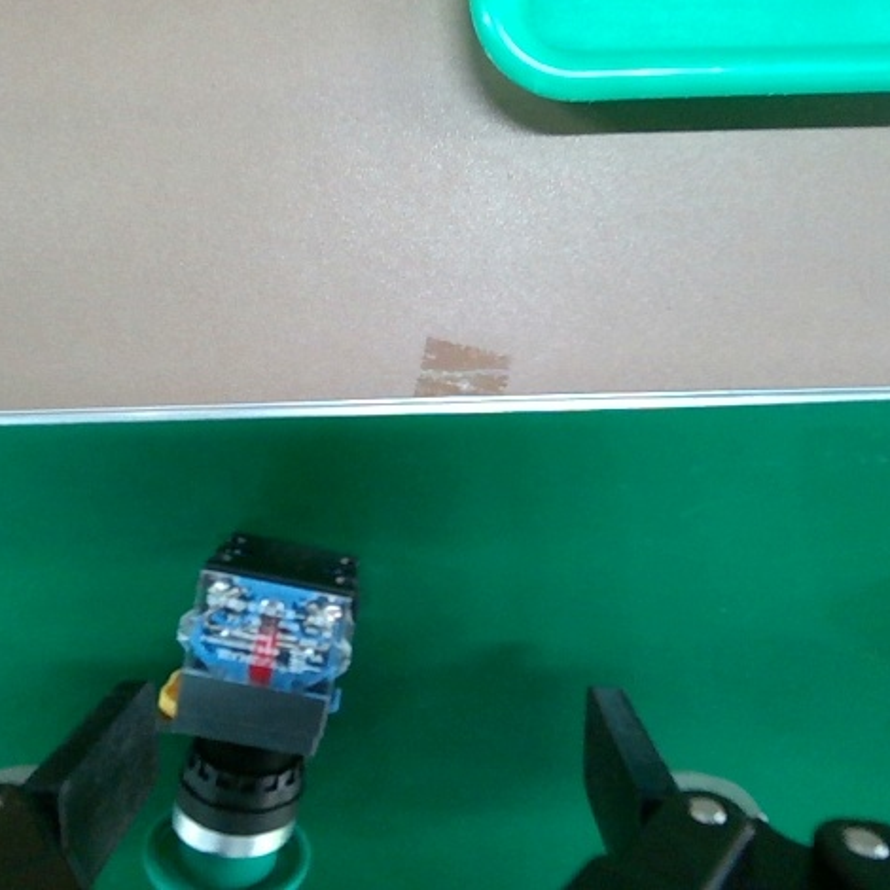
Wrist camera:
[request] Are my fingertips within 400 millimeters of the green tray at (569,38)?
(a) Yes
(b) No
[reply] a
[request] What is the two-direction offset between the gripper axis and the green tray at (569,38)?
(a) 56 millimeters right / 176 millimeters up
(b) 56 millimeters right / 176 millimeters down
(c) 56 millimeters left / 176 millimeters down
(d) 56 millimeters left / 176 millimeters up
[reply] a
